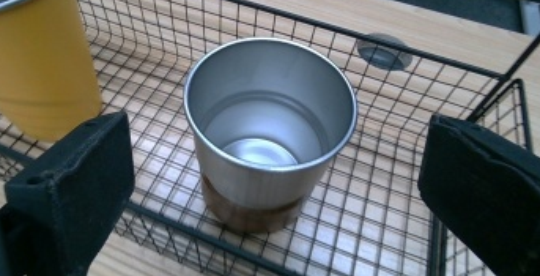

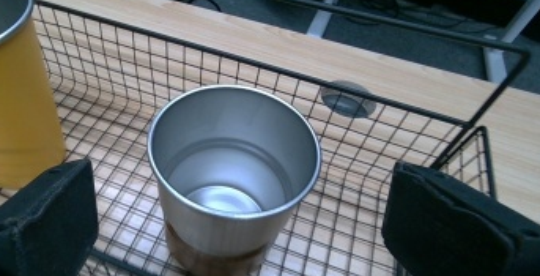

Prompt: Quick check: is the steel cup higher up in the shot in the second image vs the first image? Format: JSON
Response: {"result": "no"}

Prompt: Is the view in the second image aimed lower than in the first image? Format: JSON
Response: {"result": "no"}

